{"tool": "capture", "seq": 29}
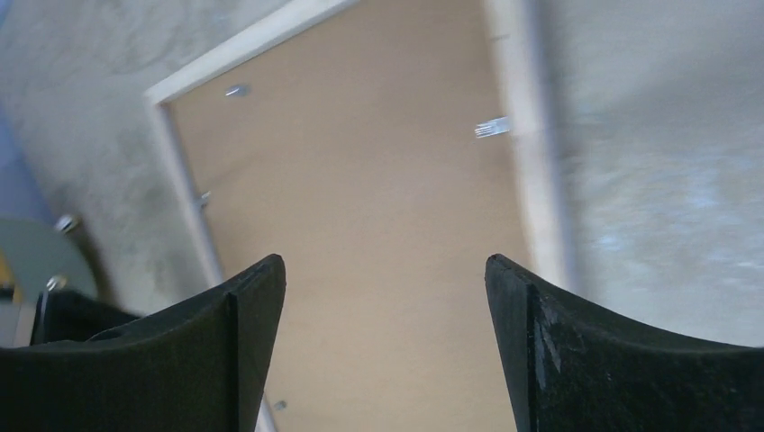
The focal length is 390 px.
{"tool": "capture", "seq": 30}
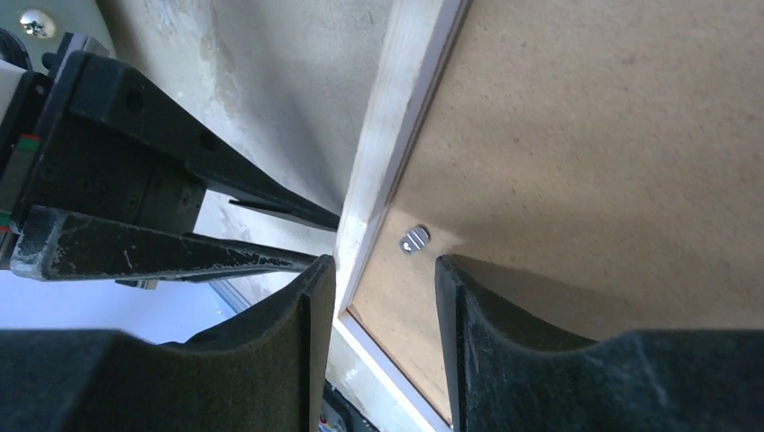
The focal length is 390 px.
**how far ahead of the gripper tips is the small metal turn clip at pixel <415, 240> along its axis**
1.5cm

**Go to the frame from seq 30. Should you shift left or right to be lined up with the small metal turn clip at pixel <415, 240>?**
Right

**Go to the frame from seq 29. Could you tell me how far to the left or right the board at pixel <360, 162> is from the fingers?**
Left: 1.8cm

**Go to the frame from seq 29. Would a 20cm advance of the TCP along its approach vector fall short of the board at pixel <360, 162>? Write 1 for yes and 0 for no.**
0

